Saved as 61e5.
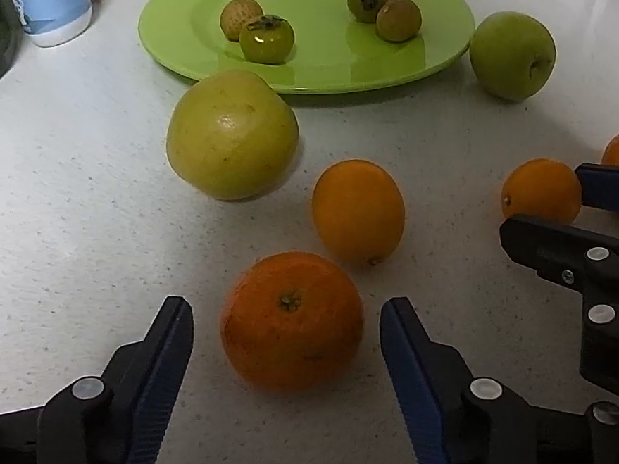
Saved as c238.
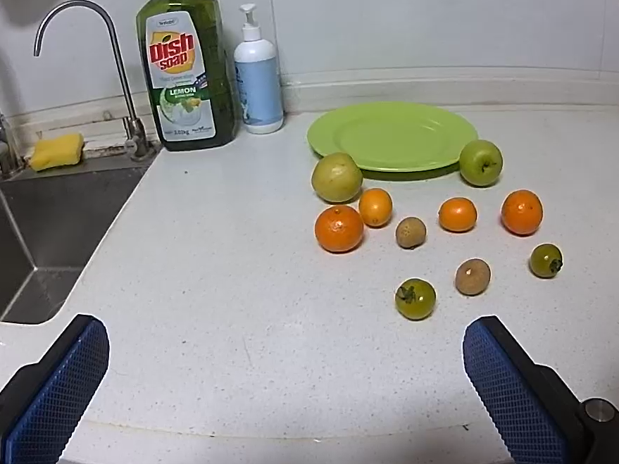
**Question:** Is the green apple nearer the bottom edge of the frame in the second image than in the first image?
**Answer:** yes

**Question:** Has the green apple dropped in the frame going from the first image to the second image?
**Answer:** yes

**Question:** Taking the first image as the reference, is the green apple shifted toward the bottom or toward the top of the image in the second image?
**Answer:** toward the bottom

